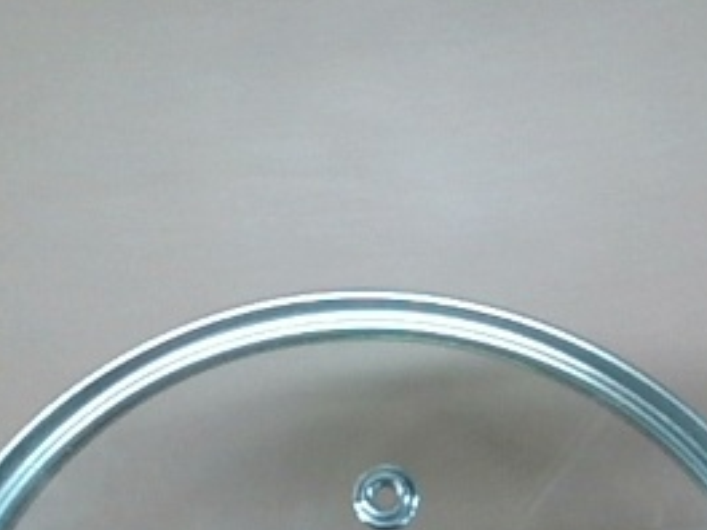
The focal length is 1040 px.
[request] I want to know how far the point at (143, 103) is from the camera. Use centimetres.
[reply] In this image, the depth of the point at (143, 103) is roughly 35.8 centimetres.
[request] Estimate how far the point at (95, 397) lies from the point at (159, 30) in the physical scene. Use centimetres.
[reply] The segment joining the point at (159, 30) and the point at (95, 397) has a length of 20.0 centimetres.
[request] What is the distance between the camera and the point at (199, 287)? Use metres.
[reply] From the viewpoint of this photo, the point at (199, 287) is 0.355 metres away.
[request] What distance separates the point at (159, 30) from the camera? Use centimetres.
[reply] Relative to the camera, the point at (159, 30) sits at a depth of 35.8 centimetres.
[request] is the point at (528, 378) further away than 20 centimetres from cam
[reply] Yes
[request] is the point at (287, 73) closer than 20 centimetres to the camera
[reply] No
